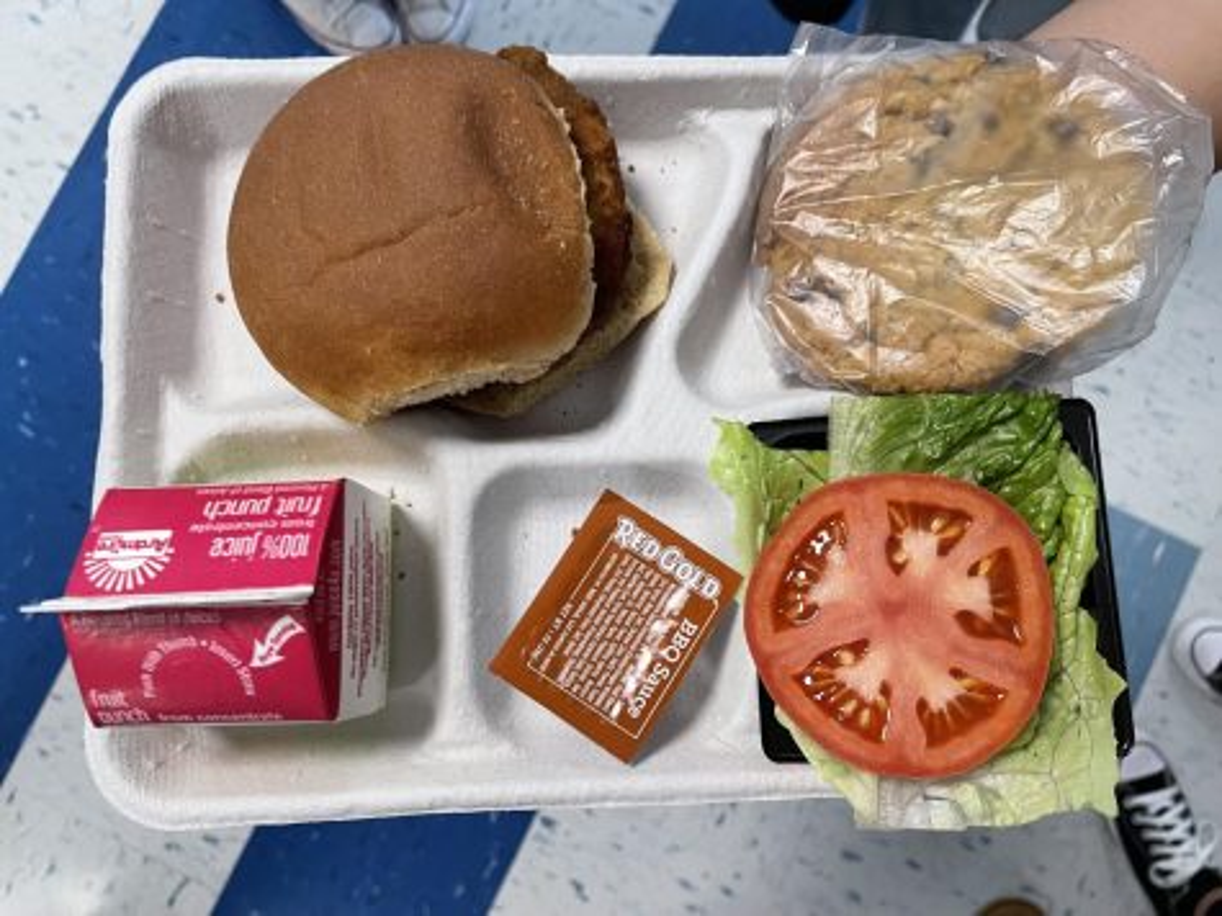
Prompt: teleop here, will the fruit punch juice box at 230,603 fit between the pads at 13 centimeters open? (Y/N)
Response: Y

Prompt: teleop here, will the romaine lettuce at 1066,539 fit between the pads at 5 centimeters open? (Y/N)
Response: N

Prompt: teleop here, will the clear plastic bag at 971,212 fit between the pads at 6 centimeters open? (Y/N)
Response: N

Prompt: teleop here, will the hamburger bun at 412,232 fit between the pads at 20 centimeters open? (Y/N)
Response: Y

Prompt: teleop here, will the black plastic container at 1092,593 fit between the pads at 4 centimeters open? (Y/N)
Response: N

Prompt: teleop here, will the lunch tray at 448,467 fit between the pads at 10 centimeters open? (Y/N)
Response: N

